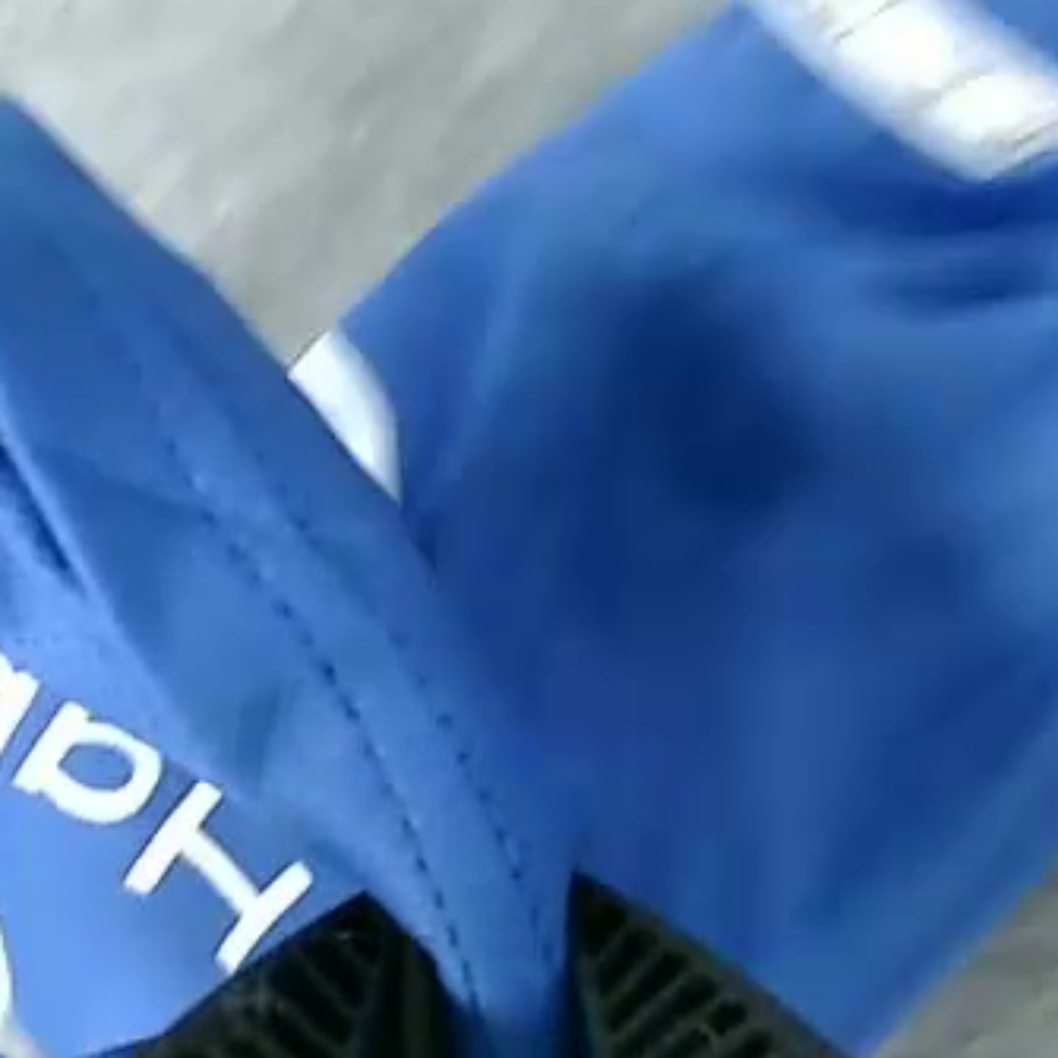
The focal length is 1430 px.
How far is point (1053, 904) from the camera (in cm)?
19.8
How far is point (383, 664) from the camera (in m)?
0.114
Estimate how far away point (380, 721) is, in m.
0.114
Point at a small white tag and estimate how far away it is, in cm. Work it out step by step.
Position in the image: (863, 11)
Opposite edges: (888, 124), (974, 0)
Size in pixels = √((974 - 888)² + (124 - 0)²) = 151 px
Physical size ≈ 2.0 cm
Depth = focal length · physical size / size in pixels = 1430 · 2.0 / 151 = 18.9 cm
